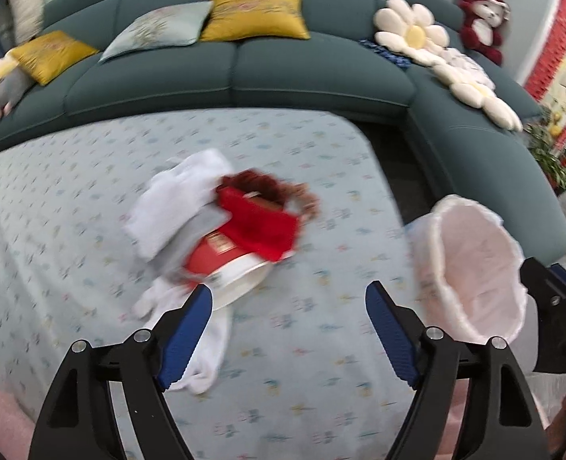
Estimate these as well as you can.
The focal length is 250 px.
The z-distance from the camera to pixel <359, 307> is 26 centimetres.
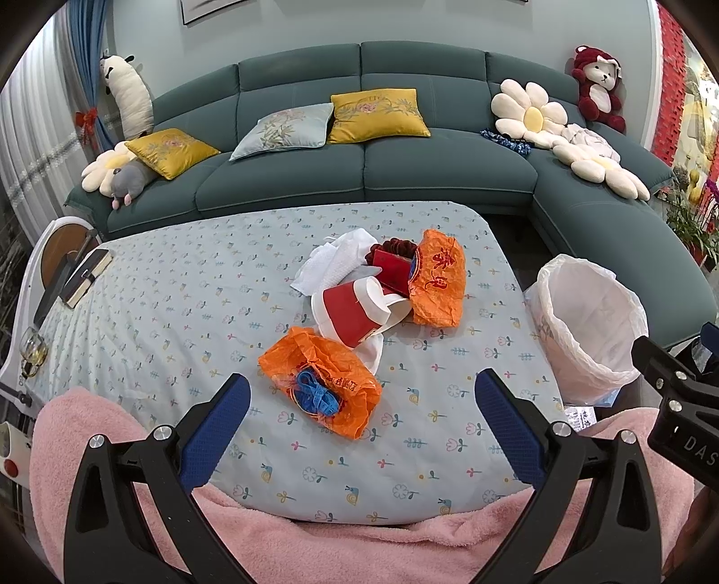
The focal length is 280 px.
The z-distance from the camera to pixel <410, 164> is 90 centimetres.
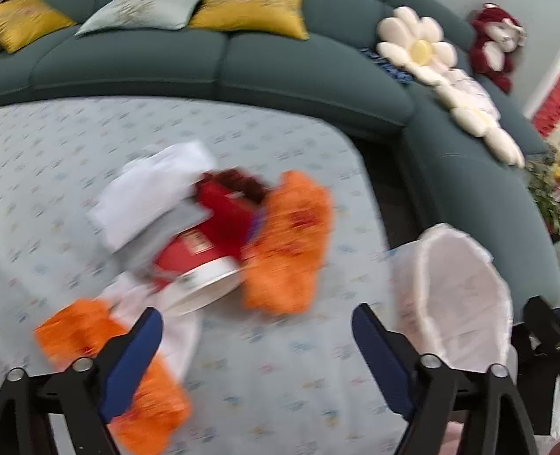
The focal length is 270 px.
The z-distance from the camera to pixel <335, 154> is 43 centimetres.
